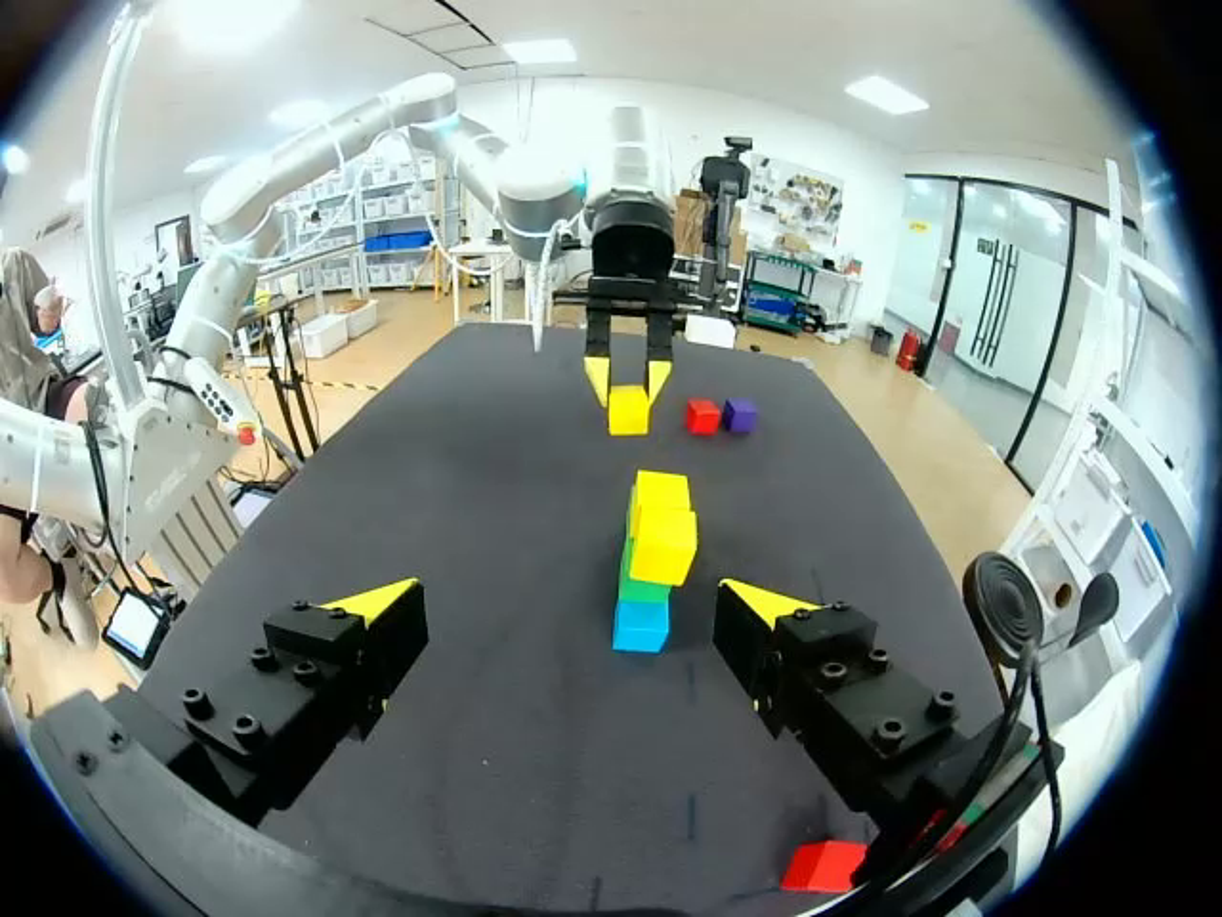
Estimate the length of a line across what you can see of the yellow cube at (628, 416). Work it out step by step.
Physical size ≈ 3.8 cm
Edge pixels: (628, 386), (628, 434)
Size in the image = 434 - 386 = 48 px
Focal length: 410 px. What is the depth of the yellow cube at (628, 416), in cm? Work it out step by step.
Depth = focal length × physical size / size in the image = 410 × 3.8 / 48 = 32.5 cm
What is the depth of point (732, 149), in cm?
193.1
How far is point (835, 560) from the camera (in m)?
0.294
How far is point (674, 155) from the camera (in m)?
3.411
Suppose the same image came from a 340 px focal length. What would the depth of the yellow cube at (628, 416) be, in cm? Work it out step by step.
Depth = focal length × physical size / size in the image = 340 × 3.8 / 48 = 26.9 cm
